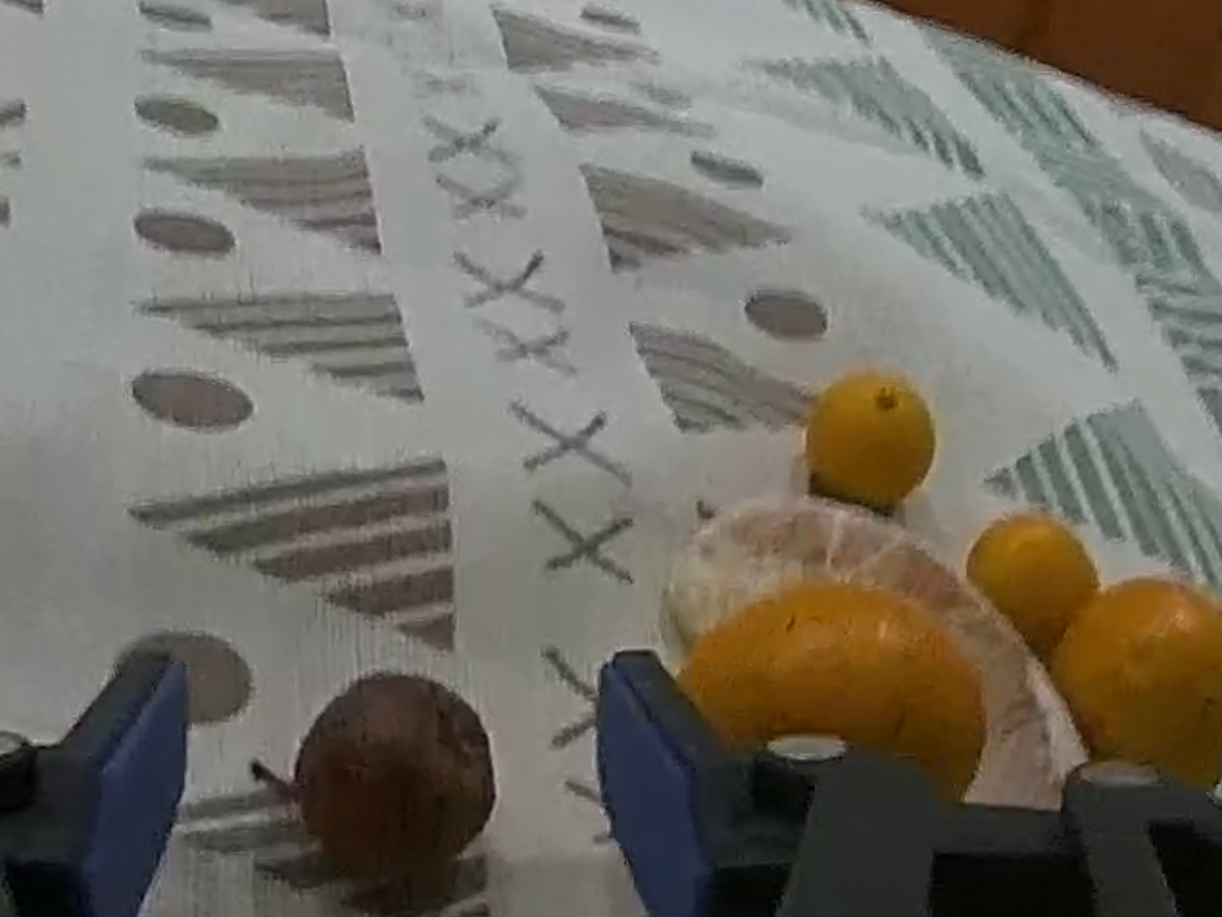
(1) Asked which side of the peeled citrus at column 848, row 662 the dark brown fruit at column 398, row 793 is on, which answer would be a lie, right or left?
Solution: right
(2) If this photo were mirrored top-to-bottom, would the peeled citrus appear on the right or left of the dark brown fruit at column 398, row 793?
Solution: right
